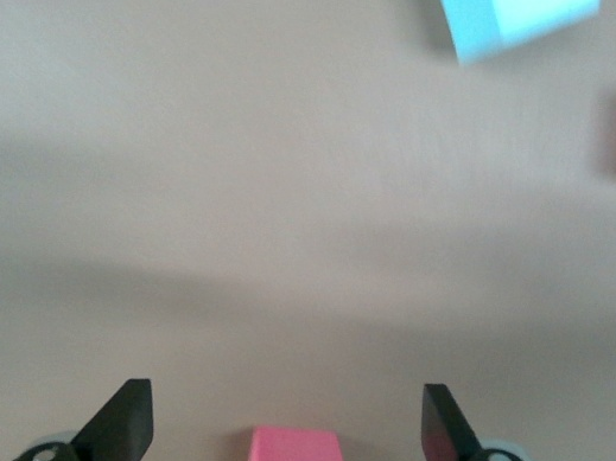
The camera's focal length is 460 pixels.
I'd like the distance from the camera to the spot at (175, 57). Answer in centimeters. 27.8
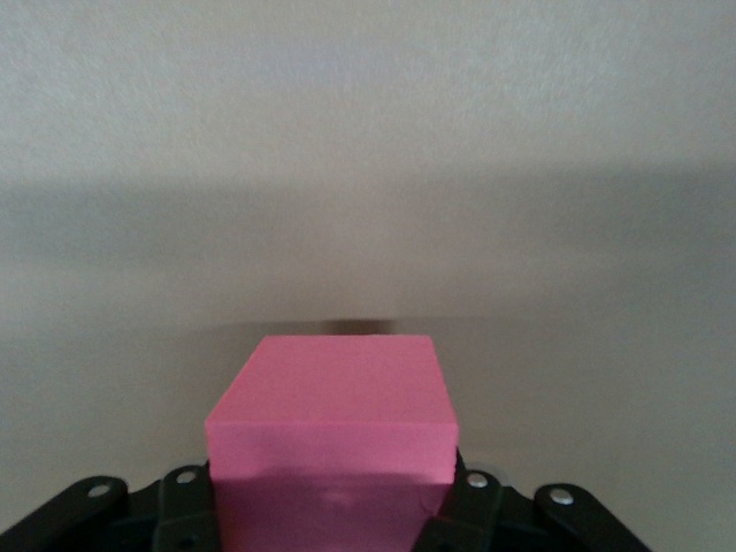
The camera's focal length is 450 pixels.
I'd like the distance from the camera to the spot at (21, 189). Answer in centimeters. 16.4
